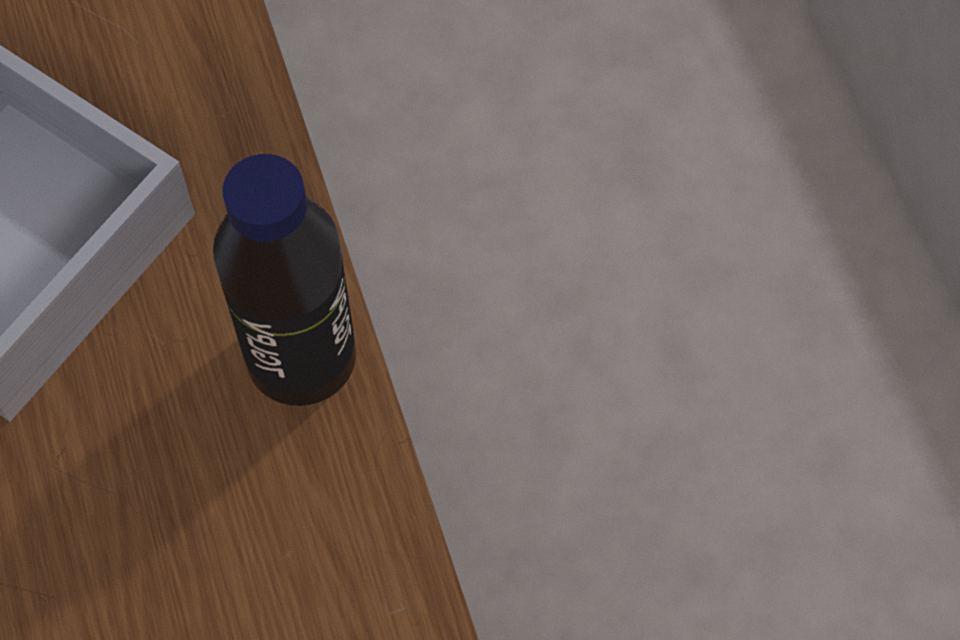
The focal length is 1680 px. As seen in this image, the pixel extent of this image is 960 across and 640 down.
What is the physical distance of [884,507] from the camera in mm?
1646

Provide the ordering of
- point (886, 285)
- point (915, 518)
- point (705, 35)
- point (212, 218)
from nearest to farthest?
point (212, 218) → point (915, 518) → point (886, 285) → point (705, 35)

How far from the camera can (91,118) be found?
2.460ft

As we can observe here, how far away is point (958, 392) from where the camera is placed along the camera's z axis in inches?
66.84

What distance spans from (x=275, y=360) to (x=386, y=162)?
112.4cm

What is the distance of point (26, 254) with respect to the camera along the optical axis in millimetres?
772

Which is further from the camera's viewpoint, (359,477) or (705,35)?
(705,35)

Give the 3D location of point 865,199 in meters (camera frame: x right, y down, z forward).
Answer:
(0.410, -0.128, 1.792)

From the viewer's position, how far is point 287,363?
0.70 meters

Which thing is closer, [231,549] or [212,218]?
[231,549]

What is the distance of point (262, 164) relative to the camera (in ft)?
2.04

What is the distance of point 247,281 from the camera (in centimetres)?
64.4

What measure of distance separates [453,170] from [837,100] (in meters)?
0.43

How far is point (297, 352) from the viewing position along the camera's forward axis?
0.69 metres

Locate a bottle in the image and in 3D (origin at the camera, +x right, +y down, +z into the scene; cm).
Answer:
[284, 283], at (-7.5, -1.4, 64.3)

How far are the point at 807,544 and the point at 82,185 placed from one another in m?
1.02

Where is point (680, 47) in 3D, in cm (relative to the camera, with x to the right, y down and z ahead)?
(22.3, -30.3, 187.2)

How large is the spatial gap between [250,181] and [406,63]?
1264mm
